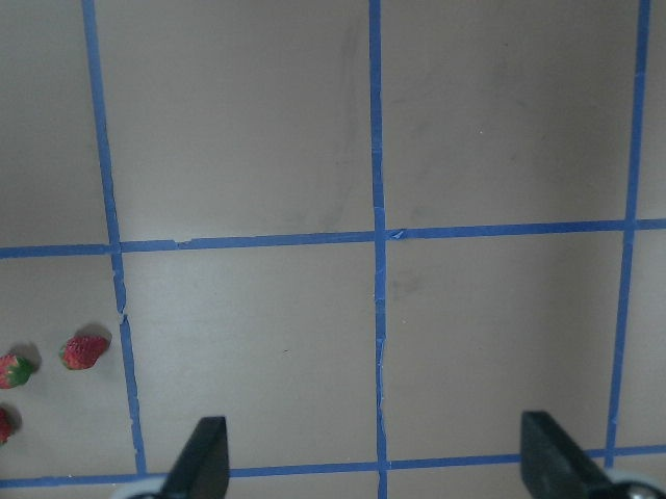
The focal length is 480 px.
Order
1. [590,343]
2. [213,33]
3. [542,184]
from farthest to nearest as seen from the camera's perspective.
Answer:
[590,343] > [542,184] > [213,33]

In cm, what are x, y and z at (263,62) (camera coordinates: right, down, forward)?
(-6.1, -16.2, 41.5)

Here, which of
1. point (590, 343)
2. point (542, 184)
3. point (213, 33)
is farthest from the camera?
point (590, 343)

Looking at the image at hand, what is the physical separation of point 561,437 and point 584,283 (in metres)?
0.38

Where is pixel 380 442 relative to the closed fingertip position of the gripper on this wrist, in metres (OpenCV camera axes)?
(0.034, 0.135, 0.328)

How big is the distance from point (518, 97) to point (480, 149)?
2.17 inches

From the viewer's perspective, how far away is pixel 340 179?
43.6cm

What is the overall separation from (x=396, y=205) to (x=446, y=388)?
7.47 inches

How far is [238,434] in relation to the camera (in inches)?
18.96

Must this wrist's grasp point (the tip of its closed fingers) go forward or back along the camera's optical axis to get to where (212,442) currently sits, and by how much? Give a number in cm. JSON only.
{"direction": "back", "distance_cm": 3.1}

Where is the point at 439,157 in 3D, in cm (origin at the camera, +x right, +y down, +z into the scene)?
(9.5, -8.5, 43.5)

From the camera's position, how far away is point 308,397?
47.6 cm

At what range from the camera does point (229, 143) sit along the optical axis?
42.8 cm

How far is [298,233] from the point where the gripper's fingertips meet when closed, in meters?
0.30

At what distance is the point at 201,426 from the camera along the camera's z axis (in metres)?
0.14

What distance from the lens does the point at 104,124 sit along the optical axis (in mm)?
421

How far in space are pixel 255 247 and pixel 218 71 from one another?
0.517 feet

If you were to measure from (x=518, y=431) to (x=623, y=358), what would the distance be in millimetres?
127

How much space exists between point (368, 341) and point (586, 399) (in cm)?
23.0

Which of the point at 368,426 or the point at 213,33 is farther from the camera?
the point at 368,426

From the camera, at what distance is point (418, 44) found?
0.42 meters

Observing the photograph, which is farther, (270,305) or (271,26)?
(270,305)

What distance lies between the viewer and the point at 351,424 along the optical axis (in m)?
0.48

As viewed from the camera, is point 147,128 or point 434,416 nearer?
point 147,128

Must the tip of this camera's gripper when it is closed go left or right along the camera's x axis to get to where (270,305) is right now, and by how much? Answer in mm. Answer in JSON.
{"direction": "left", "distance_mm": 73}

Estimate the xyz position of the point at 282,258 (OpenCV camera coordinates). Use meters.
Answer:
(-0.048, 0.006, 0.449)

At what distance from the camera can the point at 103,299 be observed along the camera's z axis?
0.45 m
